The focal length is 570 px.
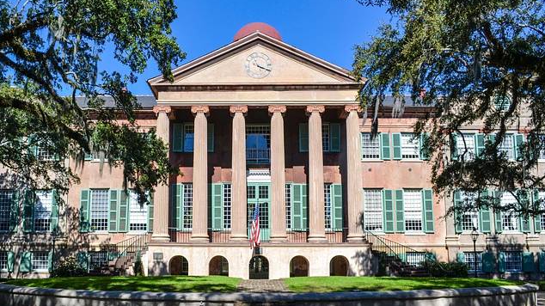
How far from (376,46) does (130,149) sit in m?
7.55

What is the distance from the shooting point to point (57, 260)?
30063 millimetres

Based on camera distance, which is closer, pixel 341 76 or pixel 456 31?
pixel 456 31

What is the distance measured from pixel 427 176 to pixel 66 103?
71.2 ft

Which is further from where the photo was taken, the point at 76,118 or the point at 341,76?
the point at 341,76

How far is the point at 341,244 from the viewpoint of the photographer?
27838 mm

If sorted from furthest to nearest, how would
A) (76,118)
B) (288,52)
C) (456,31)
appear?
(288,52)
(76,118)
(456,31)

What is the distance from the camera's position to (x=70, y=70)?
1454 cm

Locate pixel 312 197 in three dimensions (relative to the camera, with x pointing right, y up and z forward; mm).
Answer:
(2007, -2225, 28650)

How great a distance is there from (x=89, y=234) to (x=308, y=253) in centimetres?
1193

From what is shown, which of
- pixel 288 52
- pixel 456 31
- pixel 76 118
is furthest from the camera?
pixel 288 52

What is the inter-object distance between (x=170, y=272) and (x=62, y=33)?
60.1ft

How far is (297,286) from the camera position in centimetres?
1906

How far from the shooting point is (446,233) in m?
30.9

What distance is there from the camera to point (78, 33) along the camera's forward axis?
1348cm

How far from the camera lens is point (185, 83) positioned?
2907 cm

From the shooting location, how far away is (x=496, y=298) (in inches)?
635

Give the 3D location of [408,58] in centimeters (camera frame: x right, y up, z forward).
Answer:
(308, 213, 1299)

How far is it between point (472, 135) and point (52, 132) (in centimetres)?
2345

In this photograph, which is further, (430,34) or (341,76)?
(341,76)

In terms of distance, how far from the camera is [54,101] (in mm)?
15658

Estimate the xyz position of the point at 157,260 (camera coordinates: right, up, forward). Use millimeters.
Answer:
(-5515, -5143, 27196)

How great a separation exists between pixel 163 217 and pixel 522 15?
64.2ft
